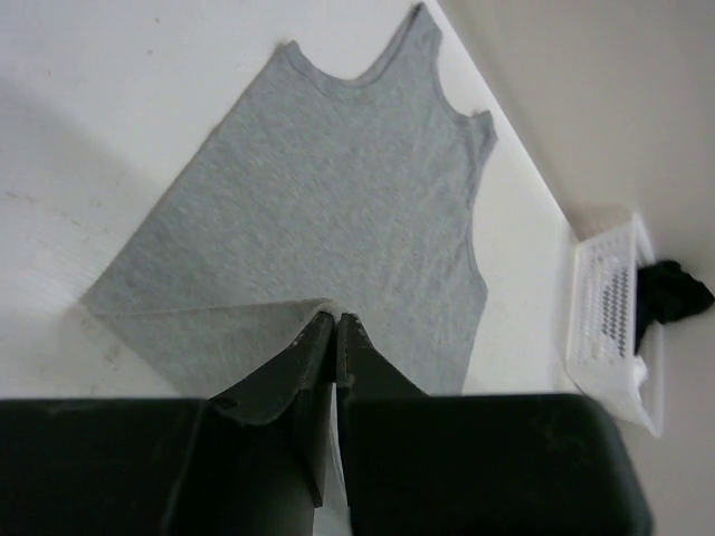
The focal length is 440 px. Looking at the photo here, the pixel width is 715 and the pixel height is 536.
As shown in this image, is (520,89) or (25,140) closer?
(25,140)

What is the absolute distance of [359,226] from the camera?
396 millimetres

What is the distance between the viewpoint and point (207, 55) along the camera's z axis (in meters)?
0.302

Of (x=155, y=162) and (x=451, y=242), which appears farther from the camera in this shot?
(x=451, y=242)

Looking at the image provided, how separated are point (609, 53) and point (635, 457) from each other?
0.684 metres

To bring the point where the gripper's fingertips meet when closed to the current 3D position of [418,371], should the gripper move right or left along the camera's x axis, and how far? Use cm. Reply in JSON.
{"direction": "right", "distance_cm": 7.5}

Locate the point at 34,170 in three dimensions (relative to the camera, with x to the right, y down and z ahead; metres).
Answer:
(-0.163, -0.054, 0.223)

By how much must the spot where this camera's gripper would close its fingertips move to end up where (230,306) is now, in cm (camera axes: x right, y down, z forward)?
(-7.2, 0.4, 13.3)

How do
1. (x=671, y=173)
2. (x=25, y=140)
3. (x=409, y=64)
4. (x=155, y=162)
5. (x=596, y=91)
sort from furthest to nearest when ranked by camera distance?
(x=671, y=173), (x=596, y=91), (x=409, y=64), (x=155, y=162), (x=25, y=140)

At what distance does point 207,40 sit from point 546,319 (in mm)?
620

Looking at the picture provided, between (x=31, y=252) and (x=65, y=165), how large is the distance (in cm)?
5.1

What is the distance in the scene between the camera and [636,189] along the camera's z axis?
0.740 m

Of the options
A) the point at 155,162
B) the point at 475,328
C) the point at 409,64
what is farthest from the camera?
the point at 475,328

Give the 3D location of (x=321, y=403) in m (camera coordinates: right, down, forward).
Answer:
(-0.006, 0.030, 0.100)

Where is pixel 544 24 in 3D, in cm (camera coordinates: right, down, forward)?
(25.3, -32.5, 55.8)

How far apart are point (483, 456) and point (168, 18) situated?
0.337 meters

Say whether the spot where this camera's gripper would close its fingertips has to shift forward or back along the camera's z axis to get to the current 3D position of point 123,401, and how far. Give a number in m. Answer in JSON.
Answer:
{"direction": "back", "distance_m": 0.115}

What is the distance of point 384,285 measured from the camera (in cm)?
41.4

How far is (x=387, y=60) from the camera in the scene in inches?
17.69

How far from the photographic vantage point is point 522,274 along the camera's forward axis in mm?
644

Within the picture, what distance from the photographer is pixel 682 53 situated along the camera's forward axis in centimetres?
53.5

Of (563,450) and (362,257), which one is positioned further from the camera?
(362,257)

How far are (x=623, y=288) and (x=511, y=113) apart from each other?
1.136 ft

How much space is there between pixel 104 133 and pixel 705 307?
1.017 m

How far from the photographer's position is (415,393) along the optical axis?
8.0 cm

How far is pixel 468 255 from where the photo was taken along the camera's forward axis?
0.533 meters

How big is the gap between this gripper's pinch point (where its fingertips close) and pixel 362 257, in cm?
24.9
